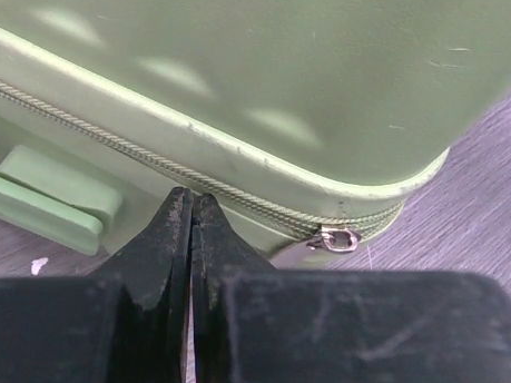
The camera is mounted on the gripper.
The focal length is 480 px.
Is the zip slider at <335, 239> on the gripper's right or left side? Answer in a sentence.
From the hand's current position, the zip slider at <335, 239> is to the right.

